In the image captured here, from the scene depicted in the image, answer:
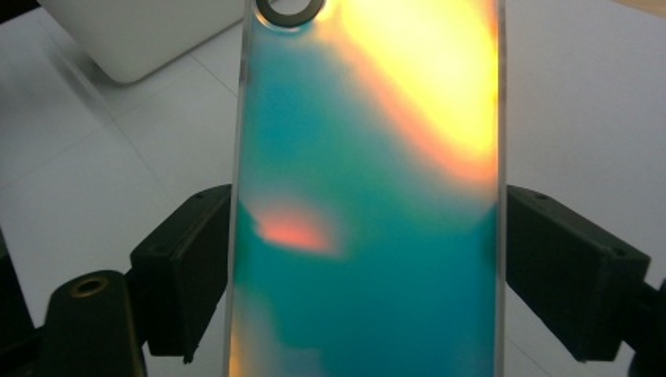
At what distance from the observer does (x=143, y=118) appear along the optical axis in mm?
296

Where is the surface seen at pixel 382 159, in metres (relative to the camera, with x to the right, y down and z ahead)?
(0.012, -0.007, 0.082)

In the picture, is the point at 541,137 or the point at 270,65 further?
the point at 541,137

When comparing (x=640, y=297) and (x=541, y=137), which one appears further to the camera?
(x=541, y=137)

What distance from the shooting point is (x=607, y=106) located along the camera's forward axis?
24.8 centimetres

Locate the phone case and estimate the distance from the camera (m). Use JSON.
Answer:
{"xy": [368, 204], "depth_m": 0.082}

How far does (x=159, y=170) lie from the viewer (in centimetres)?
26.4

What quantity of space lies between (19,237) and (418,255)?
0.298 m

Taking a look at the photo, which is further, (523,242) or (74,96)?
(74,96)

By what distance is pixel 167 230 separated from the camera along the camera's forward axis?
69 millimetres

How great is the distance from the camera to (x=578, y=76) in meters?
0.265

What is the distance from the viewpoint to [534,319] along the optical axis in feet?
0.597

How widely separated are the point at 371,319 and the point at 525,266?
0.039 meters

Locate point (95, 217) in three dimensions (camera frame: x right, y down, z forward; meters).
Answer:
(-0.174, 0.022, 0.249)

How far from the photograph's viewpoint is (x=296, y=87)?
85 mm

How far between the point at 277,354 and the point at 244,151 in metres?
0.049

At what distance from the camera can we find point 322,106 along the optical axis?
0.277 feet

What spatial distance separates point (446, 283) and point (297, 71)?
6.3cm
